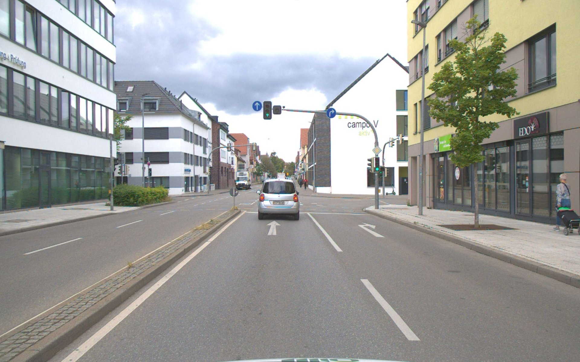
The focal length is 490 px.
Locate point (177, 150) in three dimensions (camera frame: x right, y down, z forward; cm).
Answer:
(-1383, -307, 5738)

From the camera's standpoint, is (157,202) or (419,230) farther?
(157,202)

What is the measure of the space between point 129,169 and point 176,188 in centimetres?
1150

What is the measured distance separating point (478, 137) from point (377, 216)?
793cm

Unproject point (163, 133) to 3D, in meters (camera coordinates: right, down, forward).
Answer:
(-15.39, -4.98, 57.40)

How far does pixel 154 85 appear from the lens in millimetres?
61154

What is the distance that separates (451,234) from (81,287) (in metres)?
9.65

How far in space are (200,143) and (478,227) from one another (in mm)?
59174

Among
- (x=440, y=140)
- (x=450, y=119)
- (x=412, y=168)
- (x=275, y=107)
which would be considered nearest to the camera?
(x=450, y=119)

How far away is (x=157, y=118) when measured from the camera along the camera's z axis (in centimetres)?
5734

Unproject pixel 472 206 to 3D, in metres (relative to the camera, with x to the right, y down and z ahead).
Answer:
(8.42, 1.29, 23.12)

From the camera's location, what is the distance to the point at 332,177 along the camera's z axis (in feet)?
192

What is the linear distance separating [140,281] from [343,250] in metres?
5.16

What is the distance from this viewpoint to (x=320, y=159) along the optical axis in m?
58.8

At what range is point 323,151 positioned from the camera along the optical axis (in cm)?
5877

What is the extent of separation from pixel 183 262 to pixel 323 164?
50330mm

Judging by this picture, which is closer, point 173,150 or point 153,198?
point 153,198

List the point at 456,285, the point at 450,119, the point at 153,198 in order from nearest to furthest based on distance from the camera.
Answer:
the point at 456,285
the point at 450,119
the point at 153,198

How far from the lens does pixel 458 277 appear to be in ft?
25.8

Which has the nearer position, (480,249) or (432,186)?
(480,249)

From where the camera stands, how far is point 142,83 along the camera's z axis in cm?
6126

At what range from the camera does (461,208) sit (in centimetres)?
2471

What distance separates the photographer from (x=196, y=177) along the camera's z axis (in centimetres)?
6723
